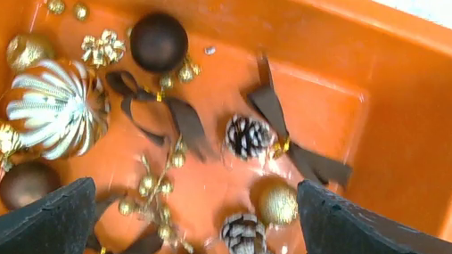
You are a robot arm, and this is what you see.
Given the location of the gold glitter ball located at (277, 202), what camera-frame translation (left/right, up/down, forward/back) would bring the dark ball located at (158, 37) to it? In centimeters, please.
9.7 centimeters to the right, then 13.0 centimeters down, then 3.0 centimeters forward
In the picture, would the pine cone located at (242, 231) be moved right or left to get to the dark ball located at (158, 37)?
left
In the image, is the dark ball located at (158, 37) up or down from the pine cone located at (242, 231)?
up
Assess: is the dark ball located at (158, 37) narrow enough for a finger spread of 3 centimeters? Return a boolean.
false
